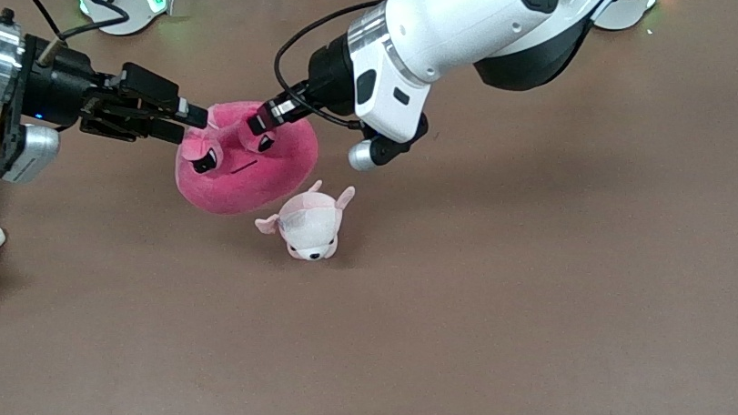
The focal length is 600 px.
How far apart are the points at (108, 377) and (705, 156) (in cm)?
118.5
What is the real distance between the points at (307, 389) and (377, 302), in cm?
19.3
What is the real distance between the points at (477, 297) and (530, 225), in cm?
17.4
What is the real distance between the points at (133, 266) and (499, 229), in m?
0.685
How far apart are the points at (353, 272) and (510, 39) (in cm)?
67.0
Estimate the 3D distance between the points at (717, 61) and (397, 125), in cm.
103.0
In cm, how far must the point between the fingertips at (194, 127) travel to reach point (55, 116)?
14.6
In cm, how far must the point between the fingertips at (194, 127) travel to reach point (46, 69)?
16.4
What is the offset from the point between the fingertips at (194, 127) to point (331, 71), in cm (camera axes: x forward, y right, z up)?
-9.5, 15.8, 4.0
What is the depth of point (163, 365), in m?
1.048
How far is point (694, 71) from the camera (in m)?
1.238
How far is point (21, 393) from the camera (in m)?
1.032
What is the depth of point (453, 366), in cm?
103.6
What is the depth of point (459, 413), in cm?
101.0
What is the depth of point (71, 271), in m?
1.113
